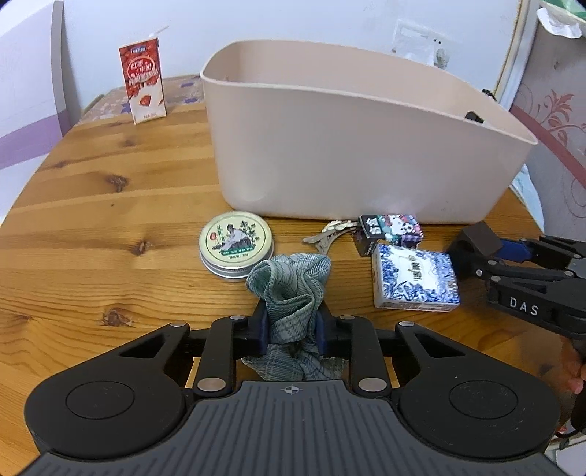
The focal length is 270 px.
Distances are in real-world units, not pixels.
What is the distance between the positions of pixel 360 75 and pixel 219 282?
0.973 feet

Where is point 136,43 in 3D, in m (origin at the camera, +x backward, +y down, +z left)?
(-0.251, -0.266, 0.211)

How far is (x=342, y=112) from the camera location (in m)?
0.141

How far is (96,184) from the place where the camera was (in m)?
0.250

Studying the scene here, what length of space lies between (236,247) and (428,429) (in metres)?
0.162

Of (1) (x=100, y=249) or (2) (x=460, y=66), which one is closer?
(1) (x=100, y=249)

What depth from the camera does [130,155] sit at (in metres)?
0.289

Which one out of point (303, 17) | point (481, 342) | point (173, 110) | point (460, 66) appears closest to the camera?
point (481, 342)

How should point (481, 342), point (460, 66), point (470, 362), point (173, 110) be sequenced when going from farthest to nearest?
point (460, 66)
point (173, 110)
point (481, 342)
point (470, 362)

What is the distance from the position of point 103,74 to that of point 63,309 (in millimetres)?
604

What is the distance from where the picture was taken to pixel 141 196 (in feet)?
0.792

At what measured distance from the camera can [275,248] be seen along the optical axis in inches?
8.39

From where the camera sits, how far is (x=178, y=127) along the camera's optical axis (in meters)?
0.335

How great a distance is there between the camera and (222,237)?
189 millimetres

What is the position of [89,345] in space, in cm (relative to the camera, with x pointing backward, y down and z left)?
(-14.3, 7.5, 14.4)

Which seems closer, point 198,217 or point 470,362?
point 470,362

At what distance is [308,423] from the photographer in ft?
0.157

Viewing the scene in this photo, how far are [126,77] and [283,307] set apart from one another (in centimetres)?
38.1

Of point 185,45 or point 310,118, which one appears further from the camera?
point 185,45

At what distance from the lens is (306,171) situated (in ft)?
0.591

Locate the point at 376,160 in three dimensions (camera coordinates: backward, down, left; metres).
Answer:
(-0.170, -0.052, -0.055)

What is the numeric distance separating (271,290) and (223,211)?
0.128m

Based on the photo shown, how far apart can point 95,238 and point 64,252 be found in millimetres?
38
